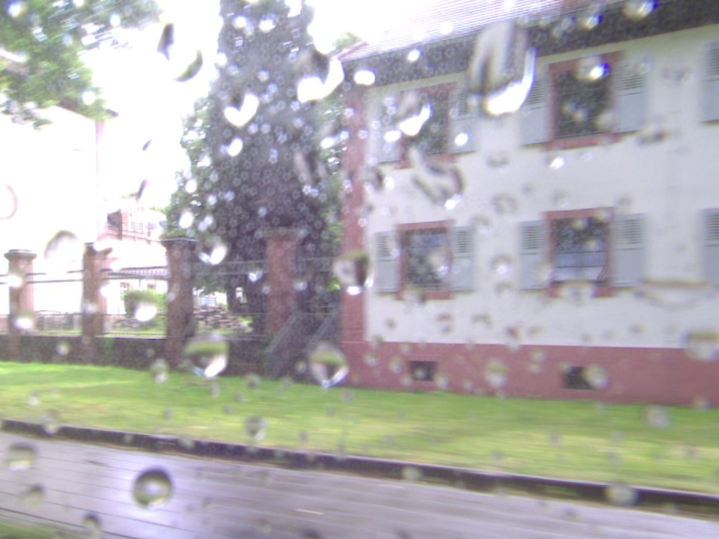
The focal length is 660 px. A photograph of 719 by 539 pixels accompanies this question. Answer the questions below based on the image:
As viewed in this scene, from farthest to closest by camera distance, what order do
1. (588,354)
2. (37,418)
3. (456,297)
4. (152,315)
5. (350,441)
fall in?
1. (152,315)
2. (456,297)
3. (588,354)
4. (37,418)
5. (350,441)

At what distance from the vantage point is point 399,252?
1569 cm

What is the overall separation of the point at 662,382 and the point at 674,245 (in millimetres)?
2495

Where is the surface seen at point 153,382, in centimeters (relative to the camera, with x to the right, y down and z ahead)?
(-441, 232, 1355)

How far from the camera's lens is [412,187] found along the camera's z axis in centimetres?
1569

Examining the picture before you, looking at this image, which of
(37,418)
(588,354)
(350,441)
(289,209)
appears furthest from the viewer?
(289,209)

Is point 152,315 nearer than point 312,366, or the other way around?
point 312,366

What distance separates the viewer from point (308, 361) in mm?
14904

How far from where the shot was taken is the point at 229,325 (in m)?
21.6

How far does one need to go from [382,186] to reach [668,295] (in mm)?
6247

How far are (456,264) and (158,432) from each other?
9165 mm

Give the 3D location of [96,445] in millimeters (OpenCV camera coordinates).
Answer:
(-3035, 1945, 7153)

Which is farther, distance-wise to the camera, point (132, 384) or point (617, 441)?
point (132, 384)

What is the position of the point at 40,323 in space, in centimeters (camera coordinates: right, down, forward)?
(-1062, 166, 2067)

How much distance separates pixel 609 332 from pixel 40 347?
16526mm

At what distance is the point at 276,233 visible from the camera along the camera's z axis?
1664 cm

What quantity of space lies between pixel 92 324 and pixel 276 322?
21.7ft

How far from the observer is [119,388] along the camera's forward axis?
1222 cm

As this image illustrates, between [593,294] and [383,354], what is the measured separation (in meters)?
4.55

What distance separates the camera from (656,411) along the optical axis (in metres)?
10.9

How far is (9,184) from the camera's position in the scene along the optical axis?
2666cm

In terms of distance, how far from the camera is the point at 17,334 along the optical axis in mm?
20687

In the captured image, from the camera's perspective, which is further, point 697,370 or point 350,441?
point 697,370
